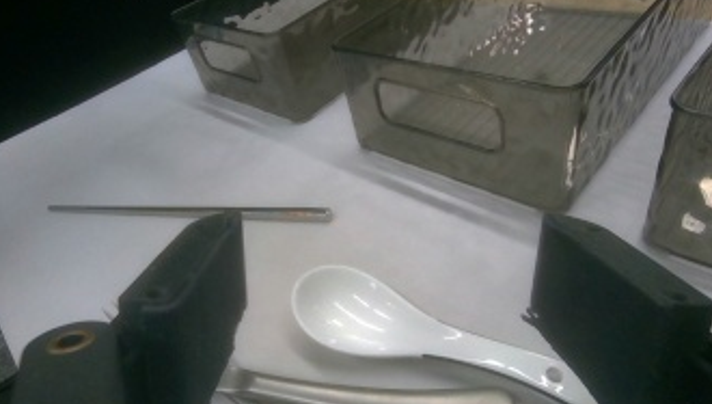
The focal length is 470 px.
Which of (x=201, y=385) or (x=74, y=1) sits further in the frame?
(x=74, y=1)

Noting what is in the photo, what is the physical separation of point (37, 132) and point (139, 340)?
51.9 cm

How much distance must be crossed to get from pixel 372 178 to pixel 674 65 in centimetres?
22.0

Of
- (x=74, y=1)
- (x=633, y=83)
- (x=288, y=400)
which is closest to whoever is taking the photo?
(x=288, y=400)

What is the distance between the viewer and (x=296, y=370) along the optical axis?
0.704ft

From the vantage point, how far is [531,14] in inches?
17.30

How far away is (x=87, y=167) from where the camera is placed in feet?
1.315

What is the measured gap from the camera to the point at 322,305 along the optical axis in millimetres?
219

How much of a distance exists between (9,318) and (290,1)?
39.6 cm

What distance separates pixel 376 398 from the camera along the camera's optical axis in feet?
0.609

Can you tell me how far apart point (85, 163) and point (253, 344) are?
0.918 feet

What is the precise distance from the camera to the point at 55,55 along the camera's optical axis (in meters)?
0.709

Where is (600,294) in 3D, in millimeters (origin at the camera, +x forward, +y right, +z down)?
(80, 42, 16)

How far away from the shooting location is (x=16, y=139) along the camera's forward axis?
0.477m

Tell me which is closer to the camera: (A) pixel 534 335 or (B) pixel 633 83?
(A) pixel 534 335

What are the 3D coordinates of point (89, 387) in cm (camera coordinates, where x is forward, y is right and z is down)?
(5.5, -3.2, 2.2)

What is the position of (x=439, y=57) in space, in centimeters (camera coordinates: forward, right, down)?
(37.9, 6.6, -11.6)

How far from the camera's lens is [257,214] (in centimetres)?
30.4

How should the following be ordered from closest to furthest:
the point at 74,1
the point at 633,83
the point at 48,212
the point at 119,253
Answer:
the point at 633,83, the point at 119,253, the point at 48,212, the point at 74,1

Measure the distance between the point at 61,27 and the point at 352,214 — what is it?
66.3cm

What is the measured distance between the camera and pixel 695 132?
17.8cm

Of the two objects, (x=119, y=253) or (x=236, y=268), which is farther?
(x=119, y=253)

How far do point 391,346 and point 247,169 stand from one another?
19.6cm
